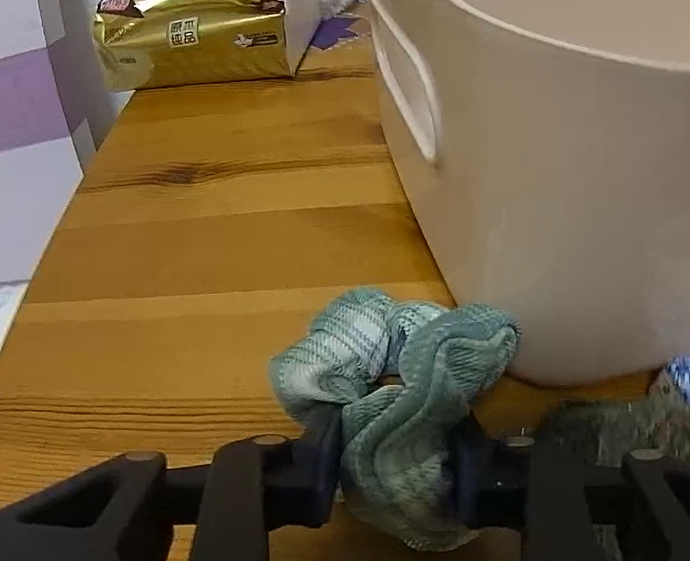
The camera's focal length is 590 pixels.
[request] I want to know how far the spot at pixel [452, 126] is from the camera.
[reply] about 5.5 inches
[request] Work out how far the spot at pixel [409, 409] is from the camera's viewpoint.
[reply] about 5.0 inches
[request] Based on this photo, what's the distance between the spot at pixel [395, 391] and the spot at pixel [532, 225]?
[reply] about 1.9 inches
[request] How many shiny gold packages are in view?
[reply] There is one shiny gold package.
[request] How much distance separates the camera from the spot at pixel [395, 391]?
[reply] about 5.3 inches
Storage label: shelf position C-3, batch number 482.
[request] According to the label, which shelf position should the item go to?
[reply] Shelf position C-3
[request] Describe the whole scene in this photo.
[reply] A dark gripper is holding a crumpled green and white cloth over a brown surface with visible grain. A large beige container with a handle opening stands on the right, and a shiny gold package lies at the back. Part of a white and purple object is visible on the left.
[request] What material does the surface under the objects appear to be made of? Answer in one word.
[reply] Wood
